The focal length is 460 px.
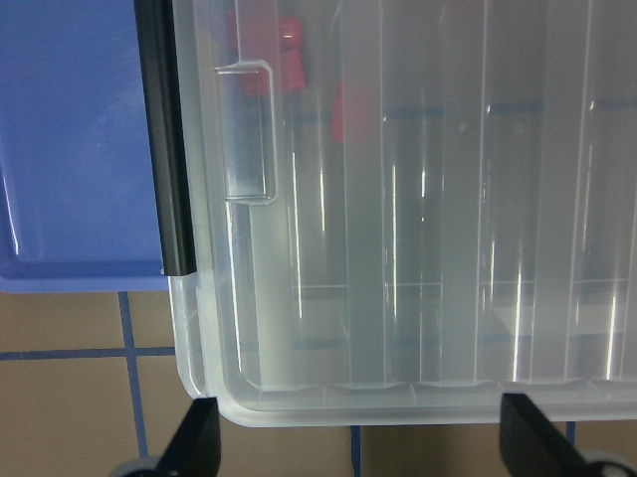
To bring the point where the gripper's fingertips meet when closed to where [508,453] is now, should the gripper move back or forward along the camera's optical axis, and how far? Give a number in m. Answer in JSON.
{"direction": "back", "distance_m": 0.021}

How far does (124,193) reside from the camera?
46.0 centimetres

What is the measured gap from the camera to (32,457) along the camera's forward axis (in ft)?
1.728

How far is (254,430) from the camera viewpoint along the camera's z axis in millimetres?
517

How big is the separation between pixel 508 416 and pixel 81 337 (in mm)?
477

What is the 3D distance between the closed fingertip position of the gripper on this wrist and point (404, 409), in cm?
16.9

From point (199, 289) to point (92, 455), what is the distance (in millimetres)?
349

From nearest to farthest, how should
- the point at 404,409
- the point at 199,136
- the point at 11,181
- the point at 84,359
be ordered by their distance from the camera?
the point at 199,136 < the point at 404,409 < the point at 11,181 < the point at 84,359

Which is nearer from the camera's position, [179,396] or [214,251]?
[214,251]

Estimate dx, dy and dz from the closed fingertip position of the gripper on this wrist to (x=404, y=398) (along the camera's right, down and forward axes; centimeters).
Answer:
(4.5, 5.2, 15.7)

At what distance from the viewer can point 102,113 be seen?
1.459ft

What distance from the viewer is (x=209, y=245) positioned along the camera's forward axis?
0.302m

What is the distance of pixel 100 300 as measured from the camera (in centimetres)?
48.5

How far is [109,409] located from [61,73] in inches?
14.06

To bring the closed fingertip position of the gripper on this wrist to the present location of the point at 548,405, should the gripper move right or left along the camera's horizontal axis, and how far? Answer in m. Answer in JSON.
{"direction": "right", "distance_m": 0.145}

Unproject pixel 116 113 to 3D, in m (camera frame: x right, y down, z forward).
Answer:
(-0.197, -0.122, 0.444)

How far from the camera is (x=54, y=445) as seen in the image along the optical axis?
0.523 metres

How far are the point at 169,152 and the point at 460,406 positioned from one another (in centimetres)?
25.4

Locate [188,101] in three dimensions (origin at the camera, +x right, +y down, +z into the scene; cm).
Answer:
(-8.0, -8.4, 28.0)

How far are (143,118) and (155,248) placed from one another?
12.9cm

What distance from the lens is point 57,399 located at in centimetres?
51.1

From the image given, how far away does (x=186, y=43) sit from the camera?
0.900ft

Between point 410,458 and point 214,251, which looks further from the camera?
point 410,458

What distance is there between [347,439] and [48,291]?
351 millimetres

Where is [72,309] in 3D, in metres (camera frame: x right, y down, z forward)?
(-0.263, 0.073, 0.488)

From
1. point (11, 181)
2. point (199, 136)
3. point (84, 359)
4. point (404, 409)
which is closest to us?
point (199, 136)

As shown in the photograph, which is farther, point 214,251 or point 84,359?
point 84,359
